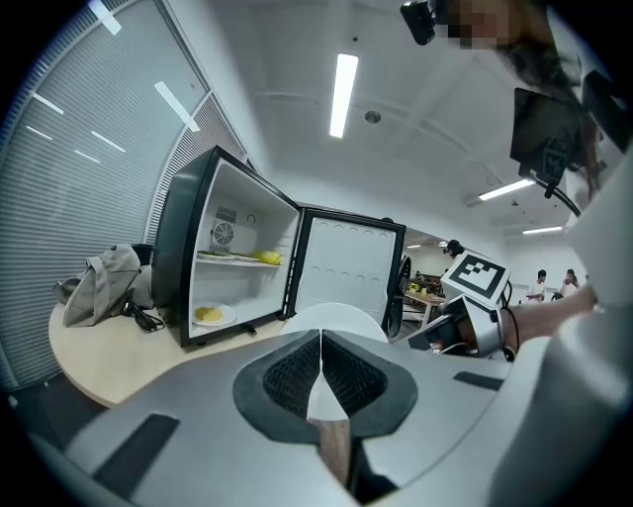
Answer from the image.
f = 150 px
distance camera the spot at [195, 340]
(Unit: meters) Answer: Maybe 0.266m.
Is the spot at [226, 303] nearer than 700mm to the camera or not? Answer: yep
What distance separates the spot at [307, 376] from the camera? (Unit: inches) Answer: 3.3in, roughly.
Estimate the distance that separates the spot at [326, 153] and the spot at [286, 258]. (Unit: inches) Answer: Looks like 128.5in.
